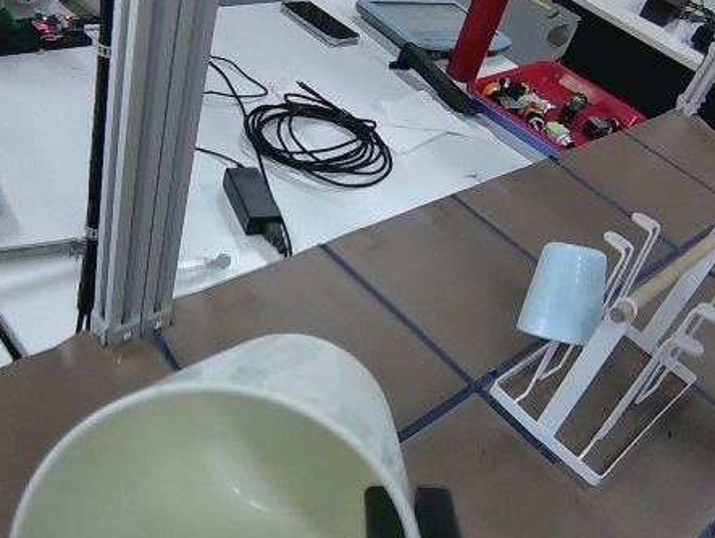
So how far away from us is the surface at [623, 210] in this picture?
~109.9 cm

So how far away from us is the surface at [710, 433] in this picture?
~78.7 cm

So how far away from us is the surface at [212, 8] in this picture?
~50.1 cm

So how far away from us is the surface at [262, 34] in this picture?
~138.1 cm

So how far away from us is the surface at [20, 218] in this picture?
~85.7 cm

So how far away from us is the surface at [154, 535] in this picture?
~19.7 cm

